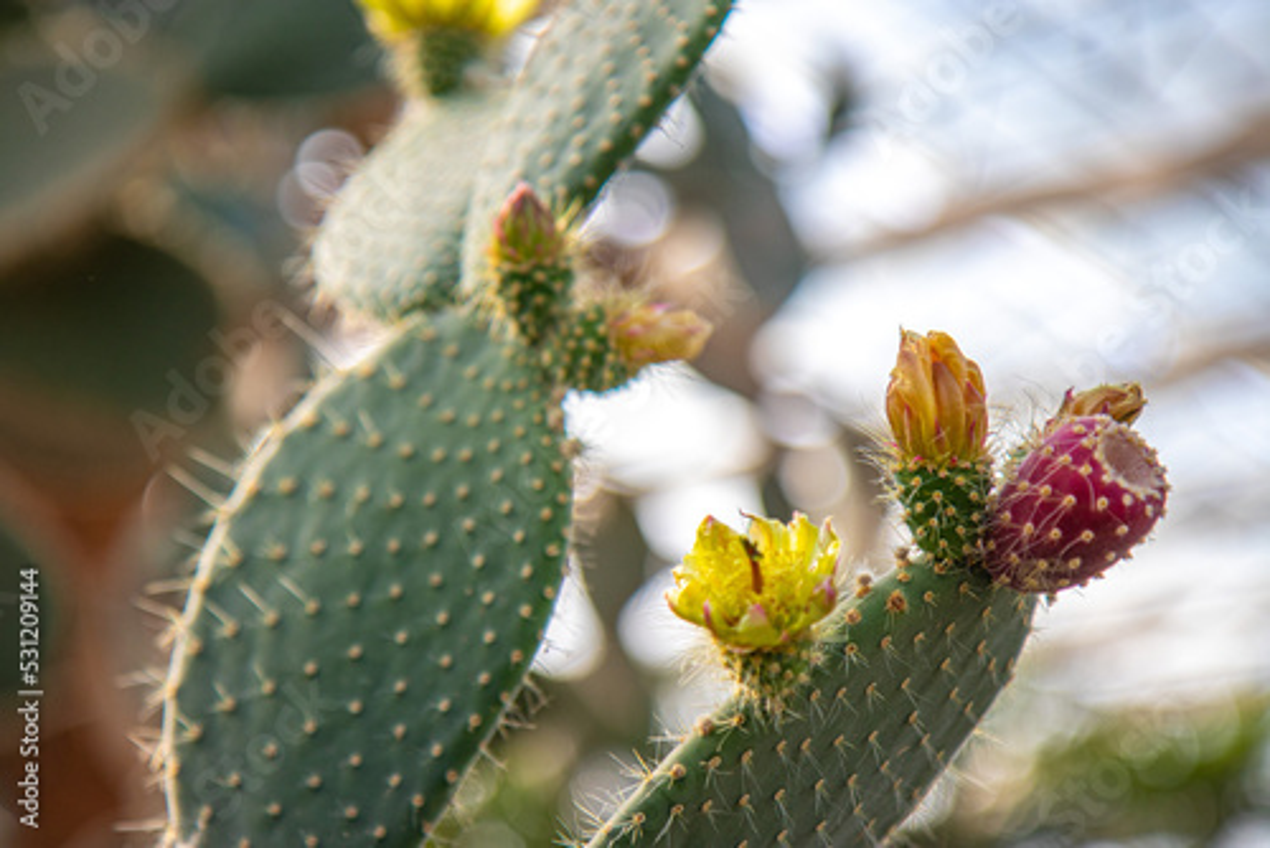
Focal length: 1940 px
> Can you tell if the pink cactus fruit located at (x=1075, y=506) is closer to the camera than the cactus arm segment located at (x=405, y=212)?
Yes.
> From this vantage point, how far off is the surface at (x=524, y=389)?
Roughly 663 mm.
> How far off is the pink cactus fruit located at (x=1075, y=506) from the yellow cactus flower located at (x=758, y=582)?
Roughly 89 mm.
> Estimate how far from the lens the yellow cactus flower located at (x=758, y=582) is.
Roughly 536 mm.
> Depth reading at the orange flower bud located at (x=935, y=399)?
Roughly 547 mm.
